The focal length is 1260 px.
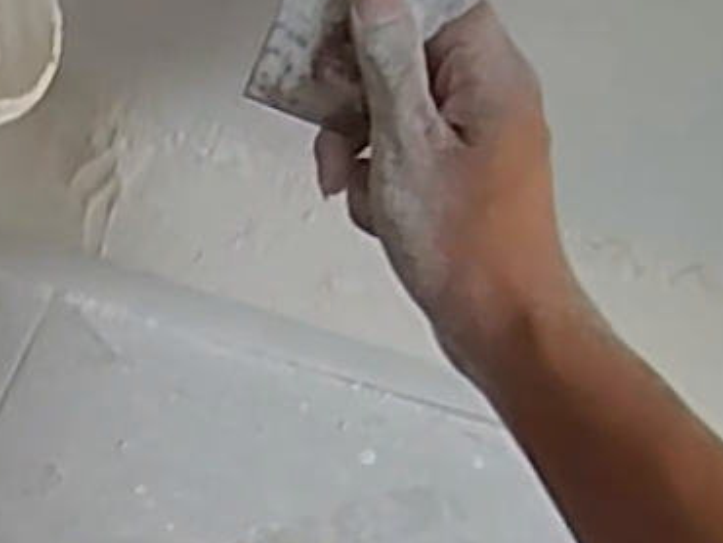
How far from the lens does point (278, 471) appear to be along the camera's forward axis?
25.94 inches

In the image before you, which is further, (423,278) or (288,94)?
(288,94)

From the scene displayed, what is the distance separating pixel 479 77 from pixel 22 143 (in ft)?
0.96

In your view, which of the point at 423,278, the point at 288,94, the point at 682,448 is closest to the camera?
the point at 682,448

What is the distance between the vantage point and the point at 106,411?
0.66 metres

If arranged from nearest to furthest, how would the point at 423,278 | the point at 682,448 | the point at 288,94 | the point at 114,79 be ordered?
the point at 682,448
the point at 423,278
the point at 288,94
the point at 114,79

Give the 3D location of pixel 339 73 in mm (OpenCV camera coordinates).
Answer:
(-8, -71, 448)

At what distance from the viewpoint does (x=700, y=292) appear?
63.5 centimetres

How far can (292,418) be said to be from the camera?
669mm

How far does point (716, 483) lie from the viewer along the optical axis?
361mm

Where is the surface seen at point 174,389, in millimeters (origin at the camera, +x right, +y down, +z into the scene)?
(-98, 62, 667)

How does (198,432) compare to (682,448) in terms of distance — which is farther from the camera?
(198,432)

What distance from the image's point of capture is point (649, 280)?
63.4 cm

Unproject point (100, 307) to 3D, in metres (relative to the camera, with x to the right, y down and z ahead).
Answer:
(-0.141, 0.019, 0.678)

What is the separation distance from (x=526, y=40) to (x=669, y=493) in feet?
1.46

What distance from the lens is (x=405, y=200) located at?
0.41 metres

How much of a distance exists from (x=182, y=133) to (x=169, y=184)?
27 mm

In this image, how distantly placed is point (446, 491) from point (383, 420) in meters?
0.05

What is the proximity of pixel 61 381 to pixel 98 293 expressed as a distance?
2.02 inches

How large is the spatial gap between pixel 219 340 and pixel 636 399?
338 millimetres

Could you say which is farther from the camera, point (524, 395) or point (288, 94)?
point (288, 94)

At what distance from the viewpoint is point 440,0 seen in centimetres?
42.5

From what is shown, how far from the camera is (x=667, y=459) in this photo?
36.4cm
